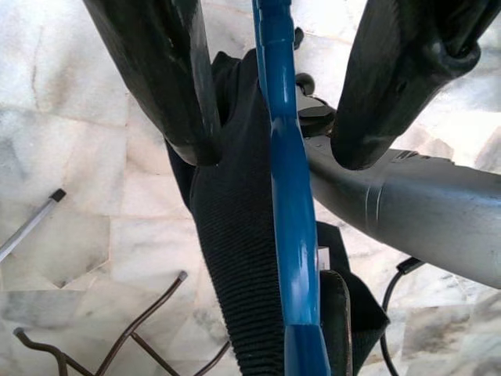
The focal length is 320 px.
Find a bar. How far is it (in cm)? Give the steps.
Position in the image: (285, 195)
Edge pixels: (272, 189), (310, 186)
Span in pixels = √((310 - 272)² + (189 - 186)²) = 38 px
Actual span ≈ 1.1 cm
Depth = focal length × actual span / span in pixels = 320 × 1.1 / 38 = 9.3 cm
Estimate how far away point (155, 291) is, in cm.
101.5
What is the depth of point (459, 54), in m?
0.06
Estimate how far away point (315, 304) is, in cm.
8.6
